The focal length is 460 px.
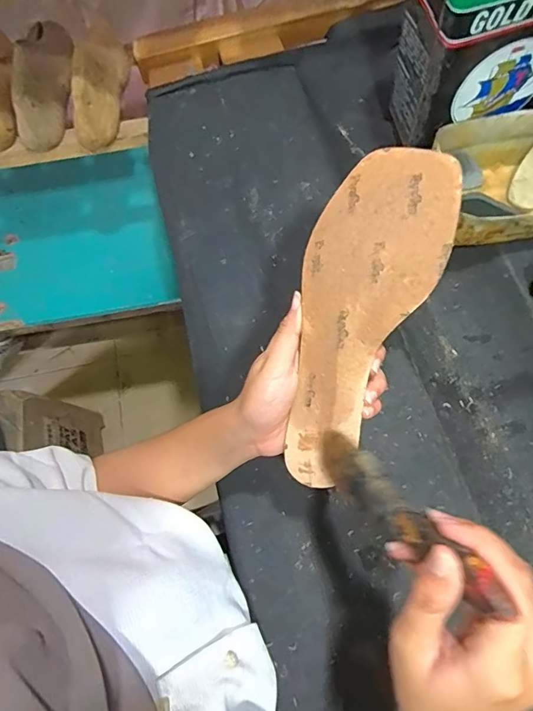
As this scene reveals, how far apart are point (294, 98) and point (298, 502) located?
1.699 ft

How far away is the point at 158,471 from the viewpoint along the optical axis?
36.5cm

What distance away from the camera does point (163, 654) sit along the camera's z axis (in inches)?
9.85

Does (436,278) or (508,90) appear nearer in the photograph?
(436,278)

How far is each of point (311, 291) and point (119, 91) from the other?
21.01 inches

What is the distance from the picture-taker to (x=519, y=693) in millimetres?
191

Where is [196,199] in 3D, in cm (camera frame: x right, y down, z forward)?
(-8.6, -19.1, 56.0)

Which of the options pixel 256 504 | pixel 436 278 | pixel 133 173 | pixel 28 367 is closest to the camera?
pixel 436 278

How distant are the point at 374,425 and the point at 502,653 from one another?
271 millimetres

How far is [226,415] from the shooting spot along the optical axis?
0.337m

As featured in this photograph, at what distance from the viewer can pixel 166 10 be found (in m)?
0.915

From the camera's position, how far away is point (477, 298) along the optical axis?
1.711 feet

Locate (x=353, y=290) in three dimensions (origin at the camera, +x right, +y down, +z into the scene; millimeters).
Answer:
(57, -42, 300)

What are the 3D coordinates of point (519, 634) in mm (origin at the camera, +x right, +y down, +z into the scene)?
(105, 115, 189)

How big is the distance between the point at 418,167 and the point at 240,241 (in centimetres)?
28.1

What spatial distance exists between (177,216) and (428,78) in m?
0.312

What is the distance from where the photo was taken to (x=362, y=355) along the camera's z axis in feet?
1.011

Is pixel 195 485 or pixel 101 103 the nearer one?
pixel 195 485

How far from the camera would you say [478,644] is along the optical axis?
0.646 feet

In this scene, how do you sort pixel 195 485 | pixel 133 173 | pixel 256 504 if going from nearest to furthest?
pixel 195 485
pixel 256 504
pixel 133 173

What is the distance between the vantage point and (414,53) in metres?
0.489

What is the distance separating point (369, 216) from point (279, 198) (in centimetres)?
28.8
